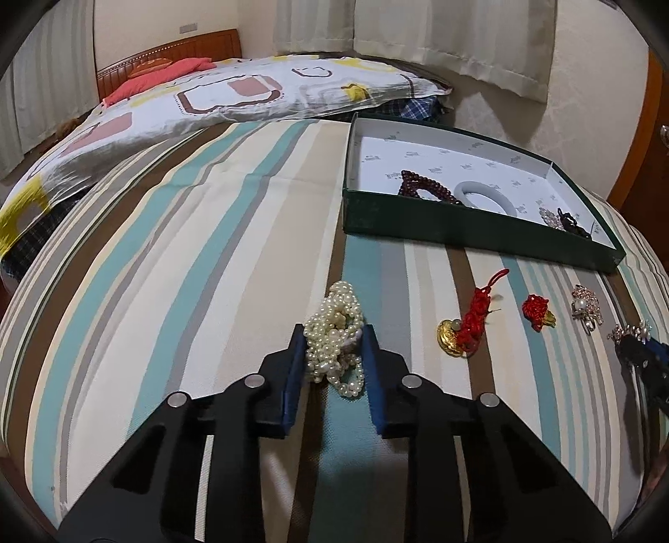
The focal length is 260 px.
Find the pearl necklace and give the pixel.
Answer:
(334,334)

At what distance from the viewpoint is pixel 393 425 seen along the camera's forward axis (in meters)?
0.063

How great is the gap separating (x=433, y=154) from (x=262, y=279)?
0.267m

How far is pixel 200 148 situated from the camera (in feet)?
0.975

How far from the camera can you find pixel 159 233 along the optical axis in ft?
0.581

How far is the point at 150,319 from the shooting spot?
5.00 inches

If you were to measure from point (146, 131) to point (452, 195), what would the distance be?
0.529 meters

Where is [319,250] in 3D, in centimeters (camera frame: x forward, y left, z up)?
(17.0, 1.0, 1.3)

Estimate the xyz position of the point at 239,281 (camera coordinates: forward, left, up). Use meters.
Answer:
(0.150, 0.058, -0.007)

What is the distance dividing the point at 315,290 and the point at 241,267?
5.1 centimetres

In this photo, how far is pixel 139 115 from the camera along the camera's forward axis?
377 millimetres

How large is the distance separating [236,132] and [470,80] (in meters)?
0.877

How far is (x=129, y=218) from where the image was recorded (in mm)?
194

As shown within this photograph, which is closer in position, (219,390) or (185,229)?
(219,390)

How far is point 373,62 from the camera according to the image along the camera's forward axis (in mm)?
803

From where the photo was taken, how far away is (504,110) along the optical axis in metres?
0.637

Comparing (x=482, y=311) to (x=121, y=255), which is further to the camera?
(x=121, y=255)

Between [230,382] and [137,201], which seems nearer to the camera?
[230,382]
